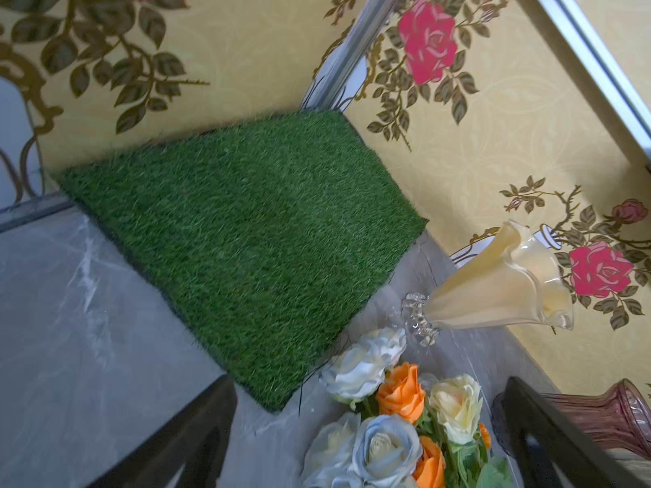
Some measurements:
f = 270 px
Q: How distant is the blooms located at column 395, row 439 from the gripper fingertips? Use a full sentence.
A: Measured at the fingertips, my distance to the blooms located at column 395, row 439 is 0.242 m.
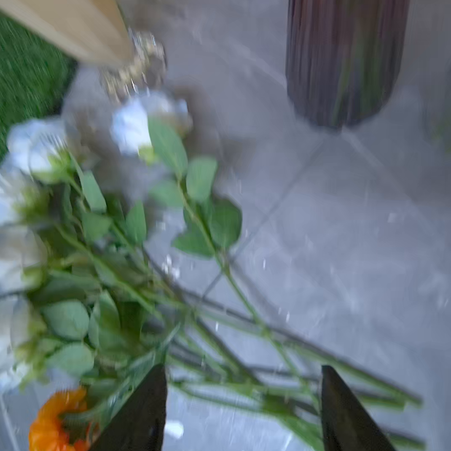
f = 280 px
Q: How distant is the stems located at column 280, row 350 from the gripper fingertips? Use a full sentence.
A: Measured at the fingertips, my distance to the stems located at column 280, row 350 is 0.194 m.
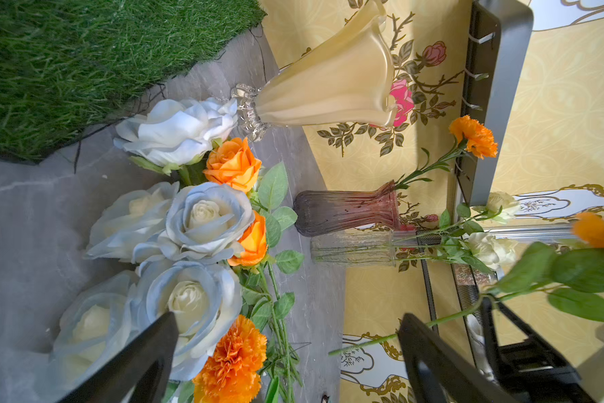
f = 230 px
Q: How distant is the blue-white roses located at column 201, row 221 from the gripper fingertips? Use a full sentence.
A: Measured at the fingertips, my distance to the blue-white roses located at column 201, row 221 is 0.116 m.
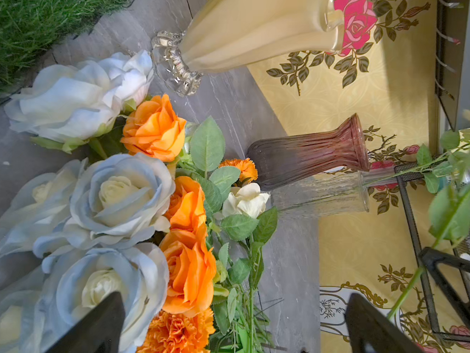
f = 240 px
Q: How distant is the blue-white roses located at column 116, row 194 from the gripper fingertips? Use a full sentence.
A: Measured at the fingertips, my distance to the blue-white roses located at column 116, row 194 is 0.118 m.
